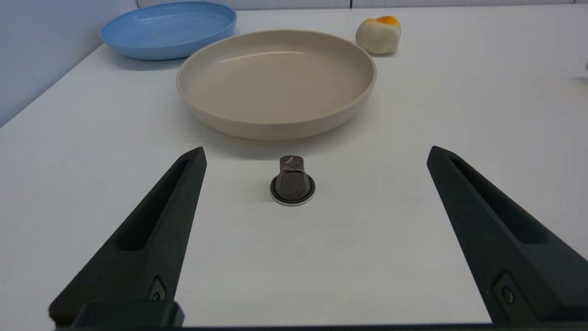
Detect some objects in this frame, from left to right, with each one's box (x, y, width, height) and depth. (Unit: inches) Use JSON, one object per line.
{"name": "blue plate", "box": [101, 2, 136, 58], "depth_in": 19.1}
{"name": "beige plate", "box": [176, 30, 200, 110], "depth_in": 13.5}
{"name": "dark metal knob", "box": [270, 155, 45, 51], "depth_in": 8.7}
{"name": "white and orange bun", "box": [356, 16, 45, 38], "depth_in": 15.1}

